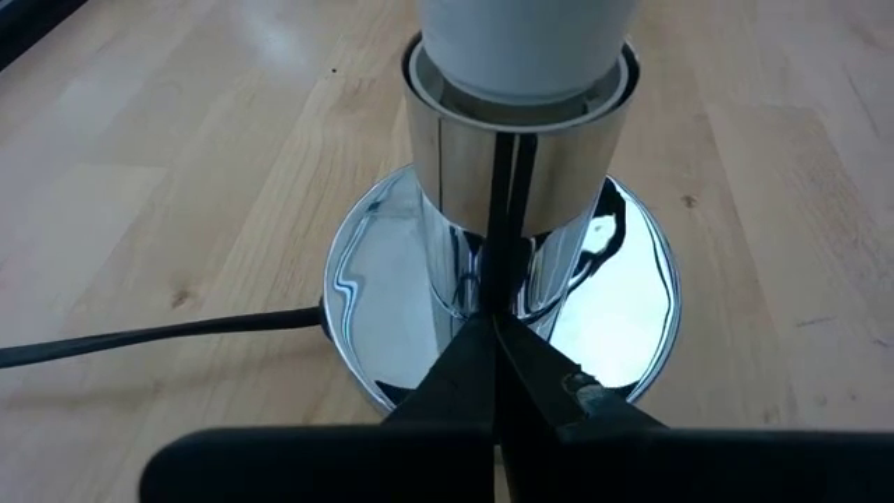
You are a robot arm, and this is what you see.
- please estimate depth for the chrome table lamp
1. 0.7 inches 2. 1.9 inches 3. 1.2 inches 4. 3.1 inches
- 4.
